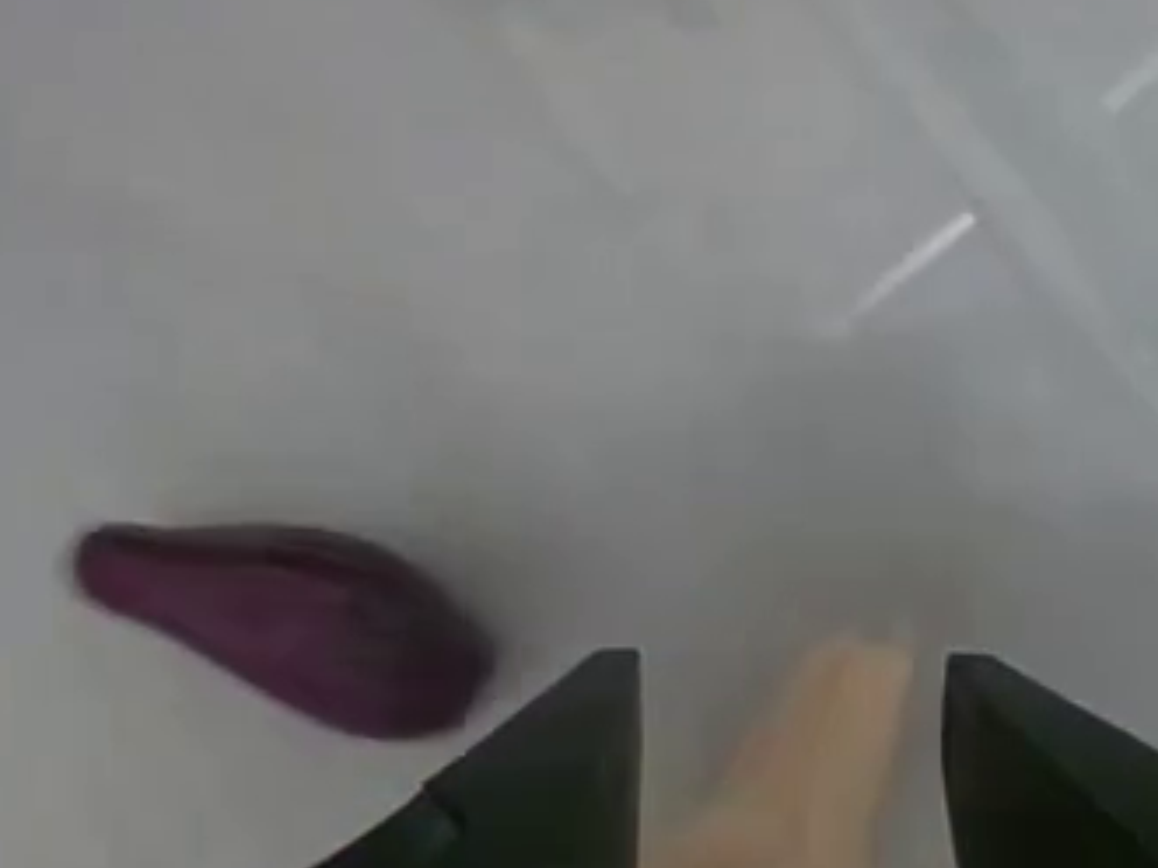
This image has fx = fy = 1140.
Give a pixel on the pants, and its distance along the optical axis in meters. Not found
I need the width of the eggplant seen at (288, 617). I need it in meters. 0.02
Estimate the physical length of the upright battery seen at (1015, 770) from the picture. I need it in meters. Upright battery not visible
